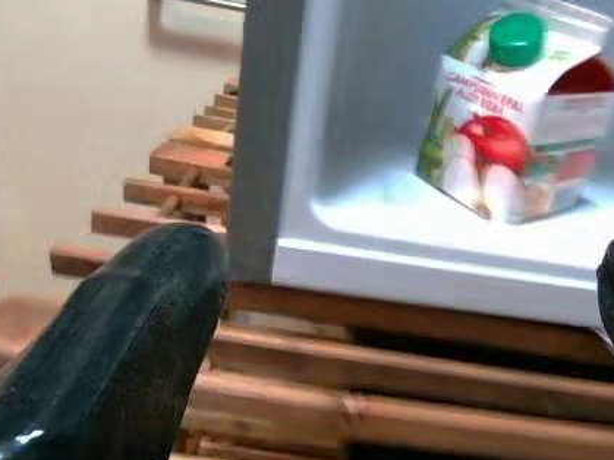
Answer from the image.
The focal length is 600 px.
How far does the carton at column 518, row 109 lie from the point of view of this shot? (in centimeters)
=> Around 27.2cm.
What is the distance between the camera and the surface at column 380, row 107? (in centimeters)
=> Around 38.6cm.
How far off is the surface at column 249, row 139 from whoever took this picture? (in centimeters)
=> Around 25.6cm.
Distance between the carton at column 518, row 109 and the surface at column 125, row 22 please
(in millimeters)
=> Around 523mm.
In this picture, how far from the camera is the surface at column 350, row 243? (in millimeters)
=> Around 274mm.
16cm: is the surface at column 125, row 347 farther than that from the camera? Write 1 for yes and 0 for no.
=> 0
